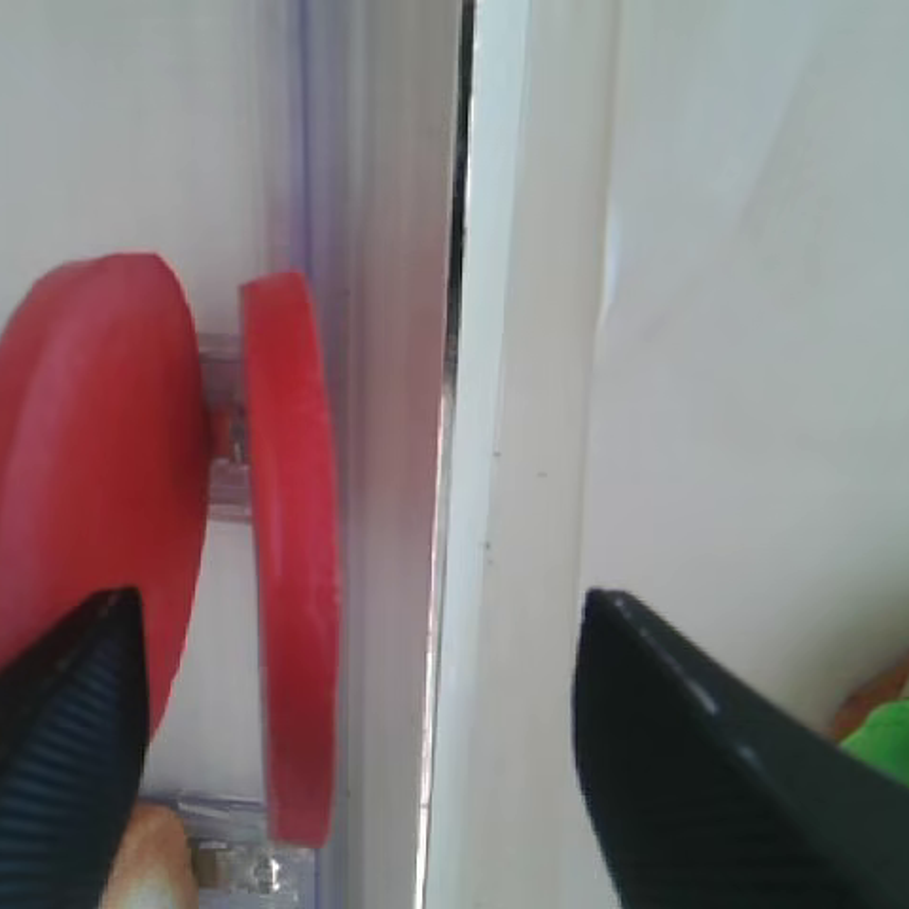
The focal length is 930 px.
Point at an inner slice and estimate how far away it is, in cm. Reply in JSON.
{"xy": [290, 553], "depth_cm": 10.1}
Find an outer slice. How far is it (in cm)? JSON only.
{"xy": [71, 497], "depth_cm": 11.4}
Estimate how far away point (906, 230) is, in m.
0.158
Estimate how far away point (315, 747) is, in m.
0.108
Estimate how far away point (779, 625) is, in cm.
18.9
